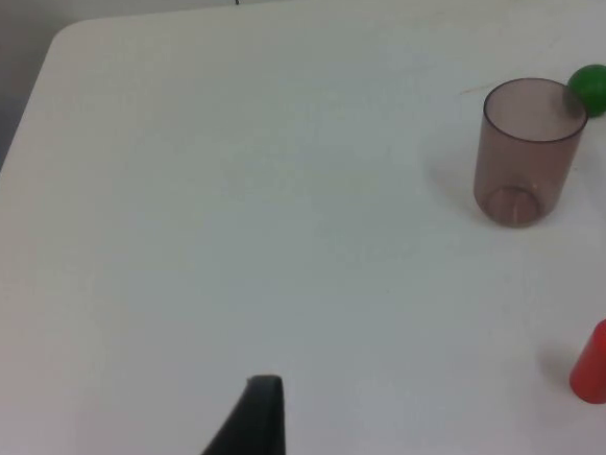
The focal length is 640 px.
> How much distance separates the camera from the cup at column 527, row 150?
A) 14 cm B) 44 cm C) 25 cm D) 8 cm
B) 44 cm
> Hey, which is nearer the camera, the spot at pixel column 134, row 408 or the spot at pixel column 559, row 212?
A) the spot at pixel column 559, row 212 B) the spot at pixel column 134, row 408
B) the spot at pixel column 134, row 408
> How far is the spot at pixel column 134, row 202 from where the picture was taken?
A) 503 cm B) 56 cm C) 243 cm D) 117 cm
B) 56 cm
